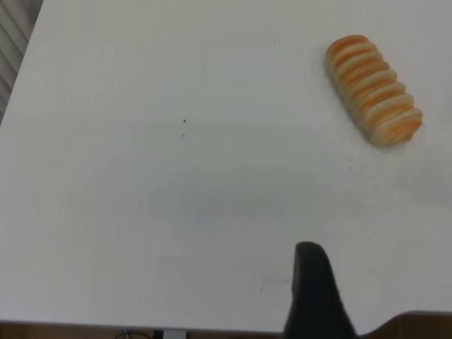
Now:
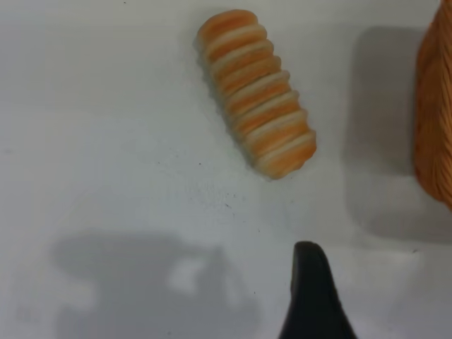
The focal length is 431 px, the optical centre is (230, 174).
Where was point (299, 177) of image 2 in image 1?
[408, 151]
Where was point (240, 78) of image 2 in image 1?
[358, 74]
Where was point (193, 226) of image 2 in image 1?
[325, 180]
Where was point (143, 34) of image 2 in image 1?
[286, 63]
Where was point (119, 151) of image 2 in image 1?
[270, 131]
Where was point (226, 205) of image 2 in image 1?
[350, 167]
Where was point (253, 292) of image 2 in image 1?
[376, 228]
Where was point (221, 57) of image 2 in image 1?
[344, 63]
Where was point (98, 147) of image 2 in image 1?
[256, 129]
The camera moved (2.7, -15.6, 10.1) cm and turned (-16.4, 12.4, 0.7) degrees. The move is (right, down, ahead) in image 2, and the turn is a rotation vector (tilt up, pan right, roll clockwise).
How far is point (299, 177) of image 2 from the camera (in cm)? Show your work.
In image 1: (408, 151)
Lens distortion: small
Without the rotation = (408, 151) rotated by (16.4, -12.4, -0.7) degrees = (312, 25)
Shift in y = 25 − 177 = -152 px
Pixels from centre = 25 − 174 = -149 px
Depth = (focal length × move down − pixels from centre × move ahead) ÷ shift = (431 × (-15.6) − (-149) × 10.1) ÷ (-152) = (-6723.6 − (-1504.9)) ÷ (-152) = -5218.7 ÷ (-152) = 34.3 cm
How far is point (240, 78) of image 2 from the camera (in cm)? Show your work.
In image 1: (358, 74)
Lens distortion: small
Without the rotation = (358, 74) rotated by (16.4, -12.4, -0.7) degrees = (267, -63)
Shift in y = -63 − 78 = -141 px
Pixels from centre = -63 − 174 = -237 px
Depth = (focal length × move down − pixels from centre × move ahead) ÷ shift = (431 × (-15.6) − (-237) × 10.1) ÷ (-141) = (-6723.6 − (-2393.7)) ÷ (-141) = -4329.9 ÷ (-141) = 30.7 cm
